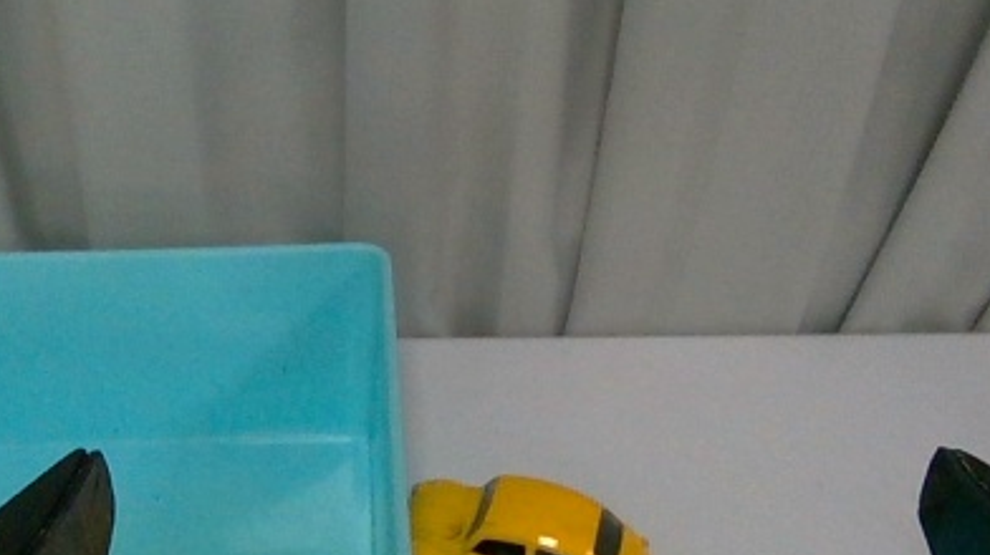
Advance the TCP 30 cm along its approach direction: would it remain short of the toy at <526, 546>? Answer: No
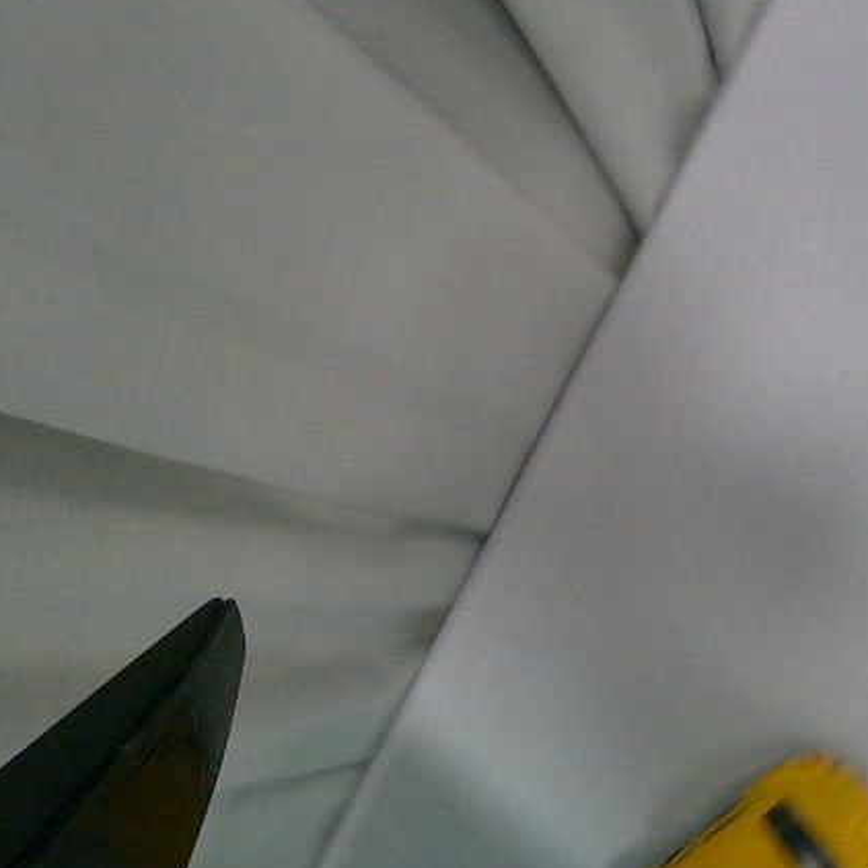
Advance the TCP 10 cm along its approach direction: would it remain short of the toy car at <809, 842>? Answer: No
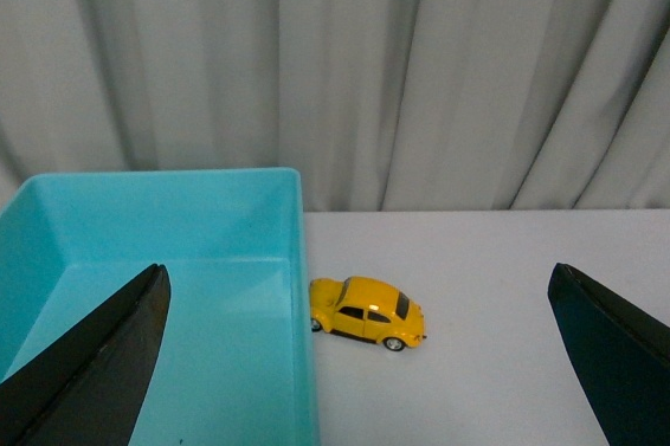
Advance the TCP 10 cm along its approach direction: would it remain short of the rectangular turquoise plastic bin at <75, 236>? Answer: Yes
